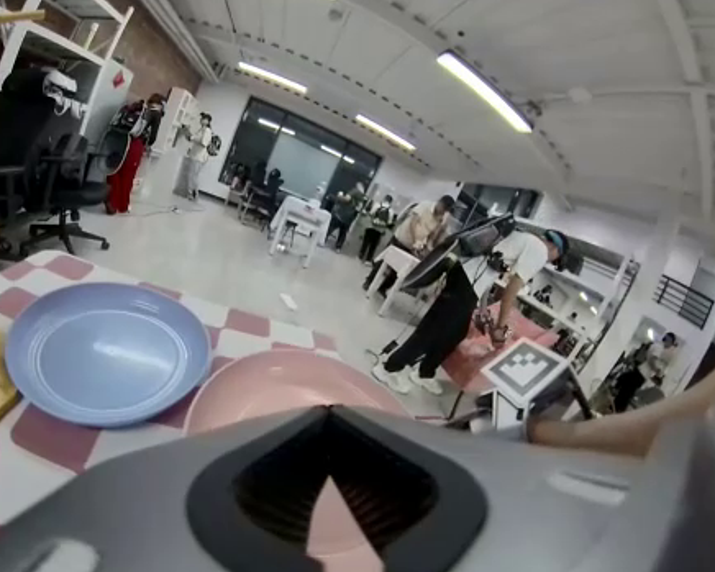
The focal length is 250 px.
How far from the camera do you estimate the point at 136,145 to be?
1654 millimetres

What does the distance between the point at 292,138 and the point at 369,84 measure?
1782 millimetres

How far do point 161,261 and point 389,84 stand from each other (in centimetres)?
371.9

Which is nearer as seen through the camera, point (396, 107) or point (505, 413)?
point (505, 413)

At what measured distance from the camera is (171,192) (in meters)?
3.441

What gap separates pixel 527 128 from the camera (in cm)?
208.5

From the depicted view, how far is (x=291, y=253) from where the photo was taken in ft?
11.658

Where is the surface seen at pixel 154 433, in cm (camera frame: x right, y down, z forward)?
(-19.8, 15.0, 17.5)

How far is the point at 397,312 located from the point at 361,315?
89.6 centimetres

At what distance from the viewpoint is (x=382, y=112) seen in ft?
12.778

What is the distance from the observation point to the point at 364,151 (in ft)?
14.874

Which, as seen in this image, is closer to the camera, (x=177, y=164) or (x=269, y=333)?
(x=269, y=333)

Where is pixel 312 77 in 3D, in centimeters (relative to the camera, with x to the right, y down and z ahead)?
(-63.8, -346.9, 335.0)

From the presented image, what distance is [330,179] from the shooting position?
4554 millimetres

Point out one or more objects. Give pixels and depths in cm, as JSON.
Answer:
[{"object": "blue plate", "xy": [102, 351], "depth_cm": 20.2}, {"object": "pink plate", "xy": [276, 384], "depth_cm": 27.1}]

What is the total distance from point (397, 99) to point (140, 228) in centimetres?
398.1

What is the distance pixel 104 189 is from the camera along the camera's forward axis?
1.123 meters

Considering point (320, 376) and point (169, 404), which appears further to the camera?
point (320, 376)
